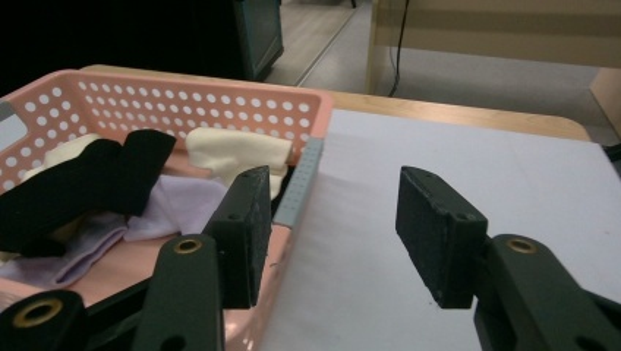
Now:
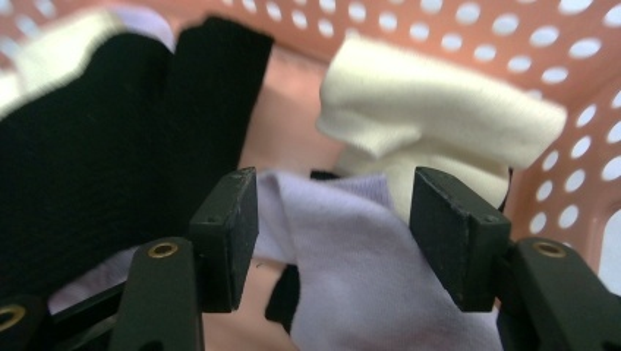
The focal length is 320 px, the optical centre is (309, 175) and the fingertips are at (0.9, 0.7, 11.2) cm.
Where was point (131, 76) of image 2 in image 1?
[102, 153]
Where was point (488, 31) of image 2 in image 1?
[257, 122]
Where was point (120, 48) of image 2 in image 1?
[100, 143]
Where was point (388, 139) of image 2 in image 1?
[220, 163]
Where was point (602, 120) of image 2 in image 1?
[309, 147]
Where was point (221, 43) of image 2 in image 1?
[146, 136]
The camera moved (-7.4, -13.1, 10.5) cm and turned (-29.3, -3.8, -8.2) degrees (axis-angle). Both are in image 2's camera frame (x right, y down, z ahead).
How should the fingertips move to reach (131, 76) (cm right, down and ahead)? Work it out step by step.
In image 1: (102, 153)
Lens distortion: small
Corrected for the turn = (102, 153) rotated by (29.3, 3.8, 8.2) degrees = (110, -65)
Shift in y = -65 − 76 = -141 px
Pixels from centre = -65 − 175 = -240 px
Depth = (focal length × move down − pixels from centre × move ahead) / shift = (320 × (-13.1) − (-240) × 10.5) / (-141) = (-4192 − (-2520)) / (-141) = -1672 / (-141) = 11.9 cm
Right of the camera = (x − centre x) × depth / focal length = (131 − 309) × 11.9 / 320 = -6.6 cm
Down from the camera = (y − centre y) × depth / focal length = (76 − 175) × 11.9 / 320 = -3.7 cm
From the fingertips = (right, down, depth) − fingertips = (-6.6, -3.7, 11.9) − (0.9, 0.7, 11.2) = (-7.5, -4.4, 0.7) cm
If I closed now, would that point be between the fingertips? no
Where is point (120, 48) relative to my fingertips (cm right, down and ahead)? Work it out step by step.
In image 1: (100, 143)
Lens distortion: small
Corrected for the turn = (100, 143) rotated by (29.3, 3.8, 8.2) degrees = (105, -80)
Shift in y = -80 − 48 = -128 px
Pixels from centre = -80 − 175 = -255 px
Depth = (focal length × move down − pixels from centre × move ahead) / shift = (320 × (-13.1) − (-255) × 10.5) / (-128) = (-4192 − (-2677.5)) / (-128) = -1514.5 / (-128) = 11.8 cm
Right of the camera = (x − centre x) × depth / focal length = (120 − 309) × 11.8 / 320 = -7.0 cm
Down from the camera = (y − centre y) × depth / focal length = (48 − 175) × 11.8 / 320 = -4.7 cm
From the fingertips = (right, down, depth) − fingertips = (-7.0, -4.7, 11.8) − (0.9, 0.7, 11.2) = (-7.9, -5.4, 0.6) cm
If I closed now, would that point be between the fingertips? no
